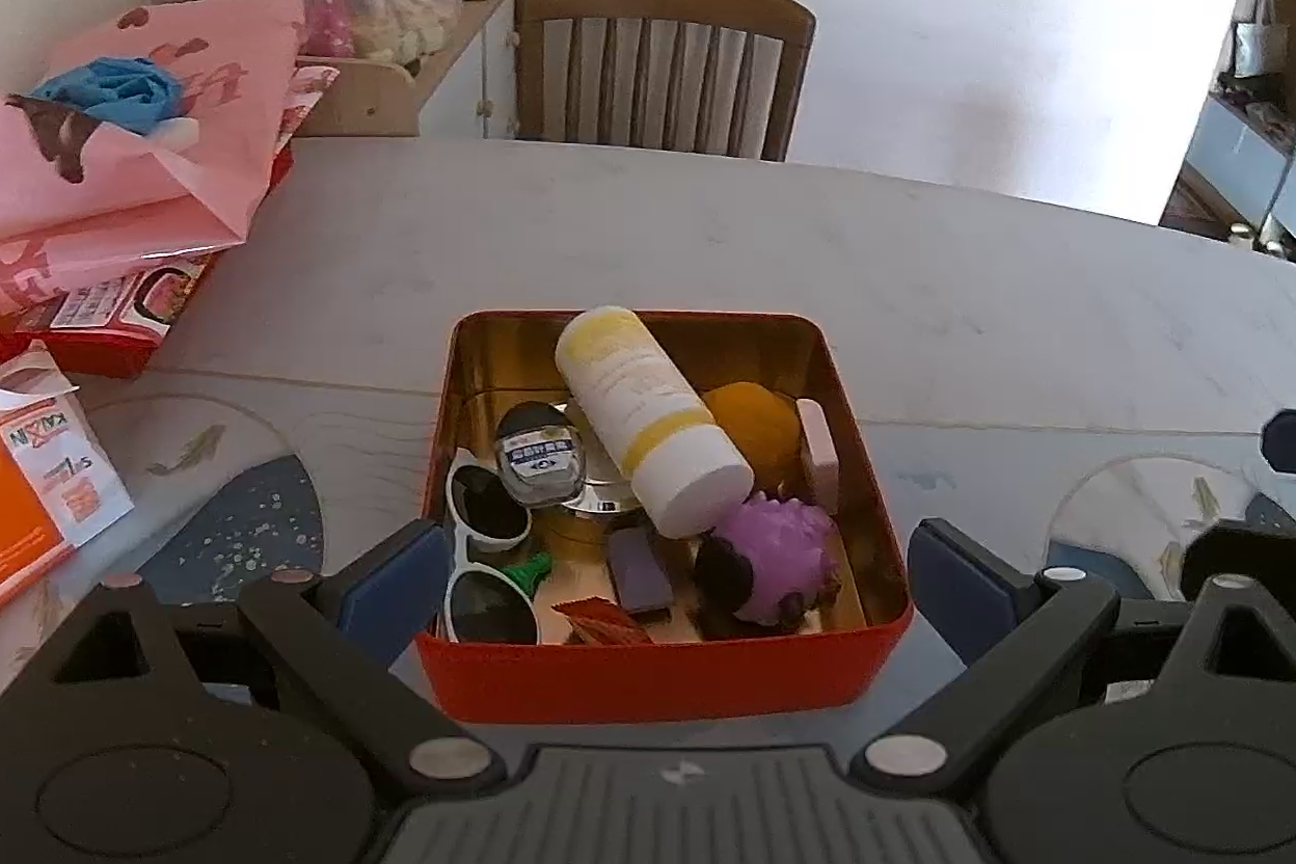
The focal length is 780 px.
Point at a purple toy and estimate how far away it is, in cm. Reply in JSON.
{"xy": [765, 567], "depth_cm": 28.9}
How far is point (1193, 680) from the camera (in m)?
0.06
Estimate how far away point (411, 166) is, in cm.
60.5
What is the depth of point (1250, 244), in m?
2.17
